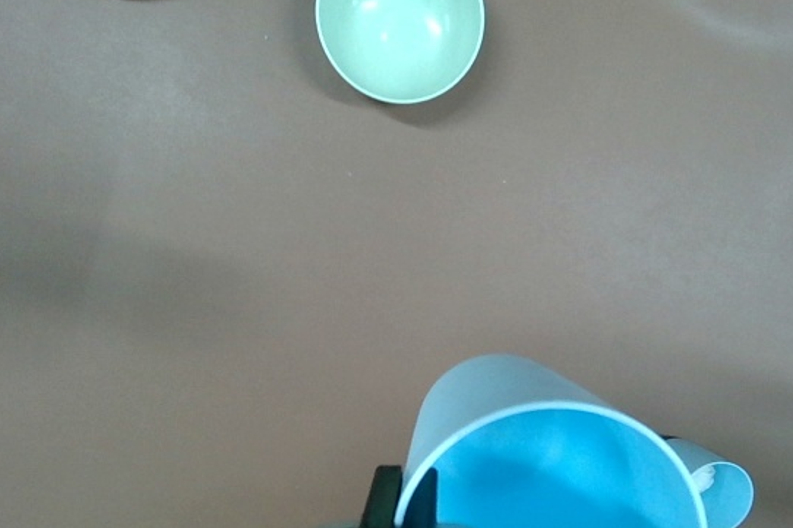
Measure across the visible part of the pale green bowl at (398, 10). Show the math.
Actual size ≈ 13.4 cm
Opposite edges: (318, 26), (483, 26)
Apparent size = 483 − 318 = 165 px
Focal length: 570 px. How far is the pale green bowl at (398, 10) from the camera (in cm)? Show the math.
Depth = focal length × actual size ÷ apparent size = 570 × 13.4 ÷ 165 = 46.3 cm
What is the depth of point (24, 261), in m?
0.503
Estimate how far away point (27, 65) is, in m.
0.476
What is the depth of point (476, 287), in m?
0.553
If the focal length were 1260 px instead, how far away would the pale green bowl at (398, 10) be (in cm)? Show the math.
Depth = focal length × actual size ÷ apparent size = 1260 × 13.4 ÷ 165 = 102.3 cm
